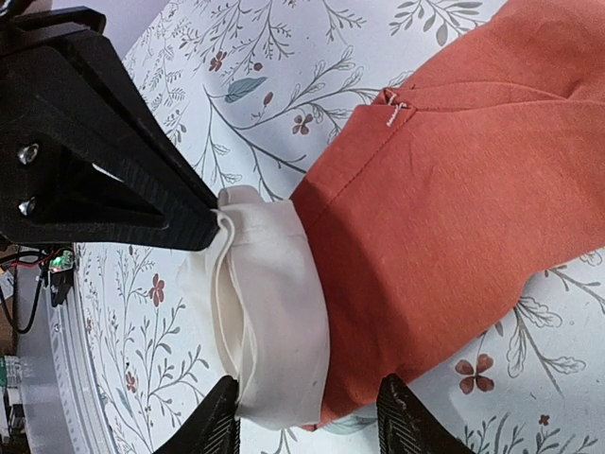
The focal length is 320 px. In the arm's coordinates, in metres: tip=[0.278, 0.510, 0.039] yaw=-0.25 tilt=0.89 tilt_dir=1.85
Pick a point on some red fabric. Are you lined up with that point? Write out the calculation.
Red fabric: at (431, 213)
Going straight down, the gripper lands at: (308, 389)
Offset right in the image ≈ 0.041 m
Offset up in the image ≈ 0.054 m
Image right, in the arm's axes = (cos(yaw), sin(yaw)) = (cos(-0.25), sin(-0.25)) = (0.969, -0.247)
Image up, in the arm's axes = (-sin(yaw), cos(yaw)) = (0.247, 0.969)
Move = offset right · image right + offset up · image up = 0.041 · (0.969, -0.247) + 0.054 · (0.247, 0.969) = (0.053, 0.042) m
Target = tip + move = (0.278, 0.510) + (0.053, 0.042) = (0.331, 0.552) m
Length of the move = √(0.053² + 0.042²) = 0.068 m
Lined up (within 0.02 m)? 0.068 ≥ 0.02, so no
